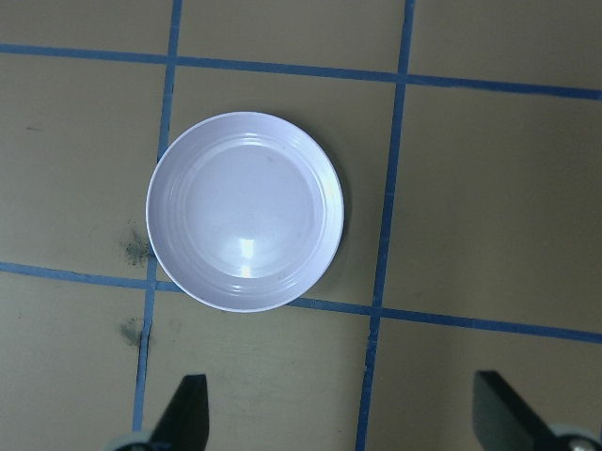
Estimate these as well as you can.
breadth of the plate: 19.9 cm
